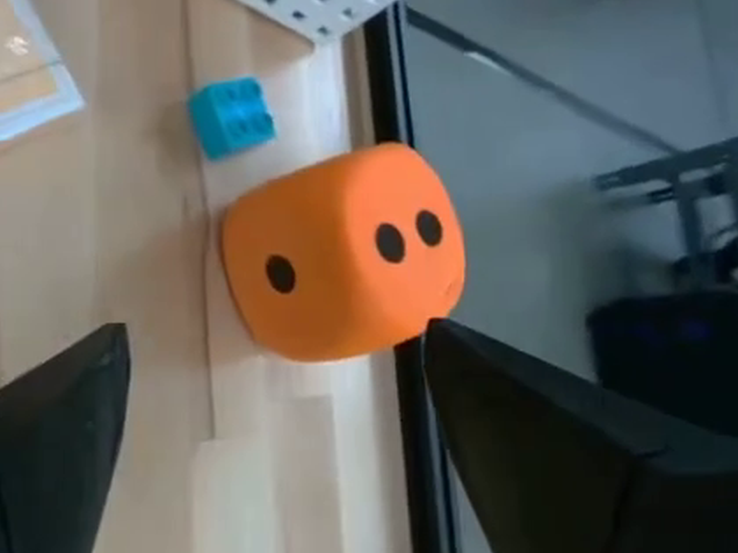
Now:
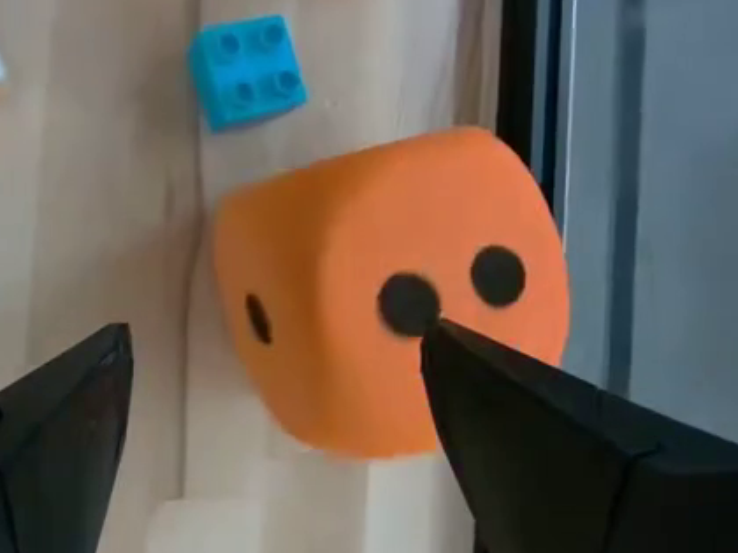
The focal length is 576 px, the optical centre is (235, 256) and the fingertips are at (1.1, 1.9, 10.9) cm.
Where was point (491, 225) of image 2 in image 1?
[420, 197]
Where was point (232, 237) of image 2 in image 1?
[252, 222]
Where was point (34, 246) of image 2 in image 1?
[94, 239]
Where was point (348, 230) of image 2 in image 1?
[353, 197]
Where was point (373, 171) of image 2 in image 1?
[355, 162]
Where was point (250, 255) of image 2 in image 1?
[271, 226]
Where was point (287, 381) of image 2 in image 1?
[310, 313]
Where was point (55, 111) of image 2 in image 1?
[101, 140]
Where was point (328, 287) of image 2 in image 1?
[347, 231]
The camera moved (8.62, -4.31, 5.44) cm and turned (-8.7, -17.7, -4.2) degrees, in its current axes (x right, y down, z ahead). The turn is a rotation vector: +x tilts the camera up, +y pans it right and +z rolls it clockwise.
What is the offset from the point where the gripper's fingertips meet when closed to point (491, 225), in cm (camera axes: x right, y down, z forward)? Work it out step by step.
Same point in image 1: (420, 197)
Lens distortion: small
Corrected for the turn = (420, 197) rotated by (8.7, 17.7, 4.2) degrees = (664, 112)
Parallax in x = 664 - 491 = 173 px
Pixels from centre = 664 - 235 = 429 px
Depth = (focal length · move right - pixels from centre · move ahead) / parallax = (576 · 8.62 - 429 · 5.44) / 173 = (4965.12 - 2333.76) / 173 = 2631.36 / 173 = 15.2 cm
Right of the camera = (x - centre x) · depth / focal length = (491 - 235) · 15.2 / 576 = 6.8 cm
Down from the camera = (y - centre y) · depth / focal length = (225 - 256) · 15.2 / 576 = -0.8 cm
From the fingertips = (right, down, depth) - fingertips = (6.8, -0.8, 15.2) - (1.1, 1.9, 10.9) = (5.7, -2.7, 4.3) cm
Between the fingers? no
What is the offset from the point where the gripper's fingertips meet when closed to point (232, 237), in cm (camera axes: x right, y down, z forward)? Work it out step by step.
Same point in image 1: (252, 222)
Lens distortion: small
Corrected for the turn = (252, 222) rotated by (8.7, 17.7, 4.2) degrees = (447, 136)
Parallax in x = 447 - 232 = 215 px
Pixels from centre = 447 - 235 = 212 px
Depth = (focal length · move right - pixels from centre · move ahead) / parallax = (576 · 8.62 - 212 · 5.44) / 215 = (4965.12 - 1153.28) / 215 = 3811.84 / 215 = 17.7 cm
Right of the camera = (x - centre x) · depth / focal length = (232 - 235) · 17.7 / 576 = -0.1 cm
Down from the camera = (y - centre y) · depth / focal length = (237 - 256) · 17.7 / 576 = -0.6 cm
From the fingertips = (right, down, depth) - fingertips = (-0.1, -0.6, 17.7) - (1.1, 1.9, 10.9) = (-1.2, -2.5, 6.8) cm
Between the fingers? no
